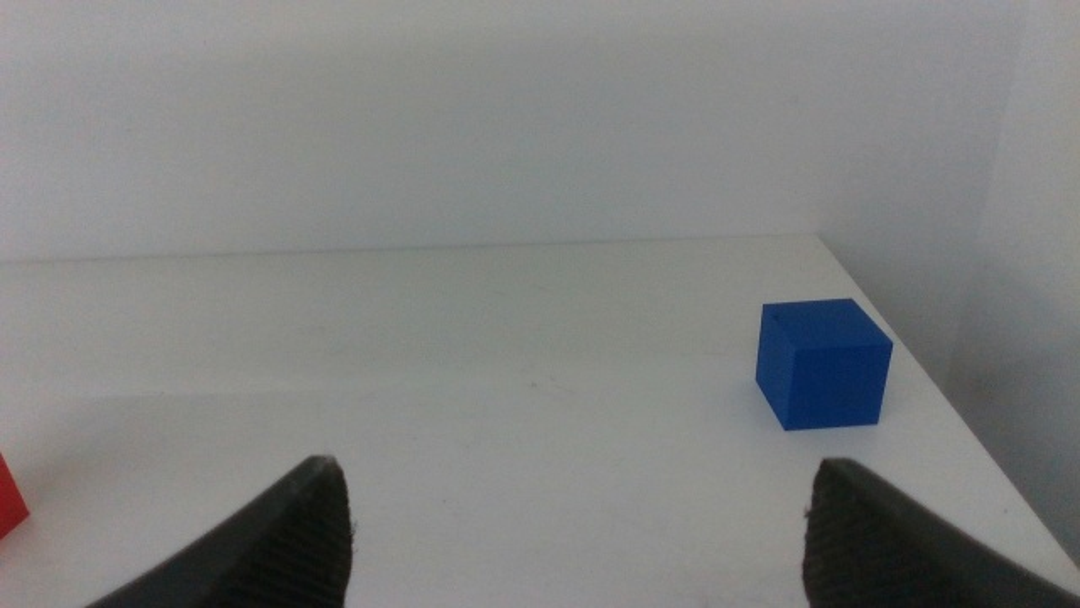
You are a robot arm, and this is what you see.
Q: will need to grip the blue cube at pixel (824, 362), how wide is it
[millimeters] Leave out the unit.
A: 69
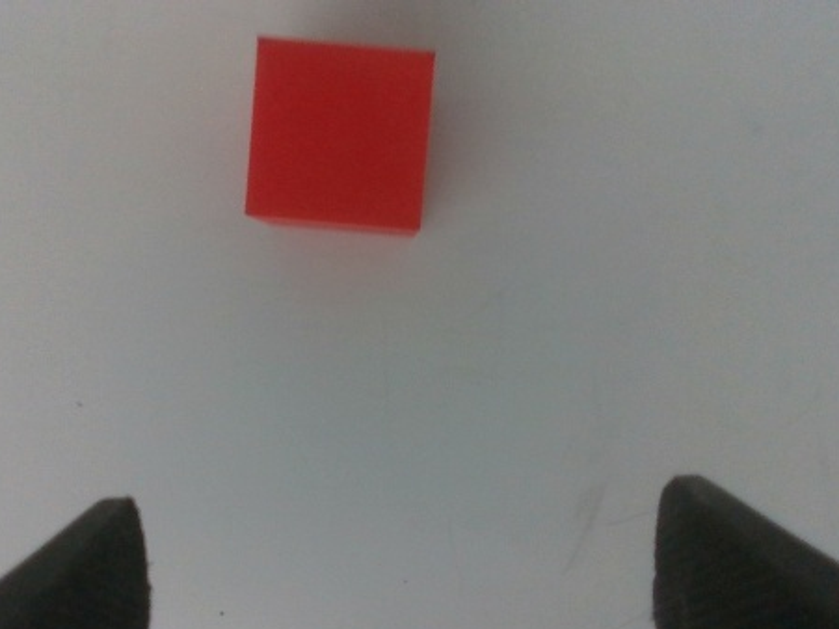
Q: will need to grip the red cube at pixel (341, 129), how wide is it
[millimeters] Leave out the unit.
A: 48
